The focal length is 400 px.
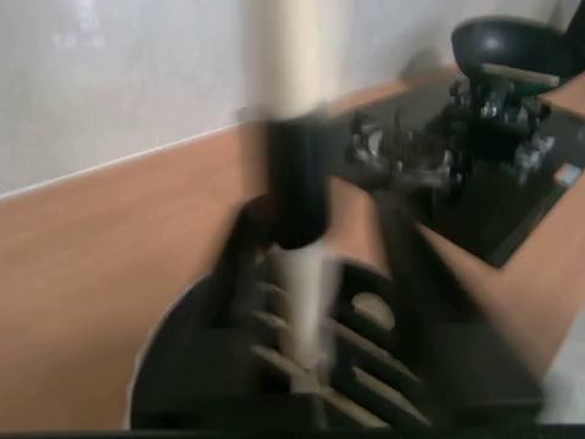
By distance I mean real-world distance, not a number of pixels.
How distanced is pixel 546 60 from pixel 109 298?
0.977 m

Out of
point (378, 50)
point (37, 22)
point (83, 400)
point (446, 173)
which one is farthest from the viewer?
point (378, 50)

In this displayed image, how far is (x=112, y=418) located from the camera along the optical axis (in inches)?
12.33

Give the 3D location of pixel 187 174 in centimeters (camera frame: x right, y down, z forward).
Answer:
(-16.1, -6.8, 60.8)

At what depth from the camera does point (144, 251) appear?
1.530 feet

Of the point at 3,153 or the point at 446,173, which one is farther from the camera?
the point at 446,173

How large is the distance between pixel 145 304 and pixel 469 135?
0.644 metres

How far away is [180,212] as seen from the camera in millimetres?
535

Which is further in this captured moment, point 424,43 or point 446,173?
point 424,43

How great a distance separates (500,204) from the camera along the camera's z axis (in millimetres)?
604

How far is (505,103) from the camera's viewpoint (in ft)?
2.510

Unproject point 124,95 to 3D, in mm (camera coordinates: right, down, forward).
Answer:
(-237, -175, 561)

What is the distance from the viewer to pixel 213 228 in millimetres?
517

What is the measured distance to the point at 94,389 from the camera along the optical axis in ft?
1.083

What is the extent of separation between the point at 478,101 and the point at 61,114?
718 mm

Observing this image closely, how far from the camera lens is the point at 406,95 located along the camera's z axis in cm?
90.1

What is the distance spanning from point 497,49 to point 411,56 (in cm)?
19.3

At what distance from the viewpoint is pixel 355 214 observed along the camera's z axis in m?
0.567

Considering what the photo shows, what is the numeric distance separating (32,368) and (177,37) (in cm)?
45.7

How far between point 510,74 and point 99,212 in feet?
2.490

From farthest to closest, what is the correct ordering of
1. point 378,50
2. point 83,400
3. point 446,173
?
point 378,50, point 446,173, point 83,400

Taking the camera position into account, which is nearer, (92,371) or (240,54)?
(92,371)

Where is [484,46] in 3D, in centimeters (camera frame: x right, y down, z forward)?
(43.9, -39.5, 91.2)
